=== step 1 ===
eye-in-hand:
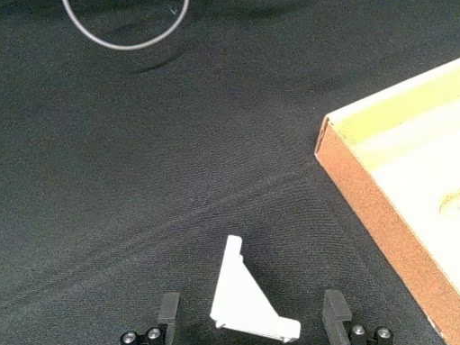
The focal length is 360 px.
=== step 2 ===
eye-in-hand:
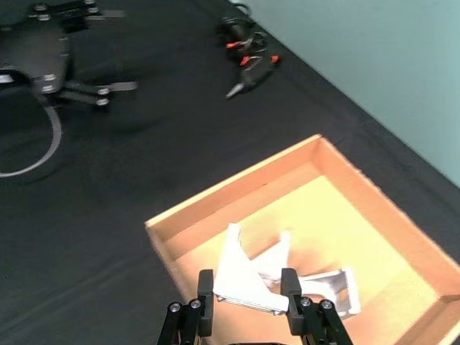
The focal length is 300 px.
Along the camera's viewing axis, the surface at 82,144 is 0.338 m out.
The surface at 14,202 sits 0.290 m from the camera.
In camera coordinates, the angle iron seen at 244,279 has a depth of 0.146 m.
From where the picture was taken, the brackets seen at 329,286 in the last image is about 0.260 m away.
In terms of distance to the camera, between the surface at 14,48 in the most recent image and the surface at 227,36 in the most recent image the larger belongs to the surface at 227,36 in the most recent image.
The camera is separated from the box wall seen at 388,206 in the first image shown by 0.178 m.
